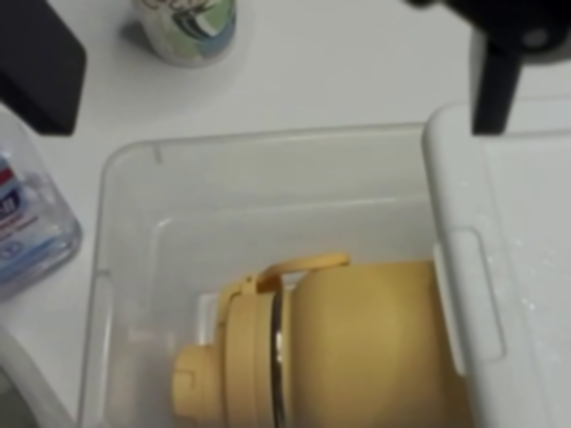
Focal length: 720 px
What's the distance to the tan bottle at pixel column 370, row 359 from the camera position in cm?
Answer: The tan bottle at pixel column 370, row 359 has a depth from the camera of 31.1 centimetres.
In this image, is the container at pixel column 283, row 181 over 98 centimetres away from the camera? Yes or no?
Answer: No
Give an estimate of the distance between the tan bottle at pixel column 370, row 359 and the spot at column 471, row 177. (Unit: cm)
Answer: The estimated distance from the spot at column 471, row 177 to the tan bottle at pixel column 370, row 359 is 9.1 centimetres.
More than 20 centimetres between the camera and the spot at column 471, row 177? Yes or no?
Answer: Yes
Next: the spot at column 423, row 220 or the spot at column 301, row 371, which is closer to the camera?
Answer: Of the spot at column 301, row 371 and the spot at column 423, row 220, the one nearer the lens is the spot at column 301, row 371.
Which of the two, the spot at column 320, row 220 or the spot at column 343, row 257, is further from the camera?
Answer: Given the spot at column 320, row 220 and the spot at column 343, row 257, the farther one from the lens is the spot at column 320, row 220.
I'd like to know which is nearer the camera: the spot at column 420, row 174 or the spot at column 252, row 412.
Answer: Between the spot at column 420, row 174 and the spot at column 252, row 412, the lens is nearest to the spot at column 252, row 412.
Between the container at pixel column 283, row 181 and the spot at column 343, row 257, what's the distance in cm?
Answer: The distance from the container at pixel column 283, row 181 to the spot at column 343, row 257 is 8.7 centimetres.
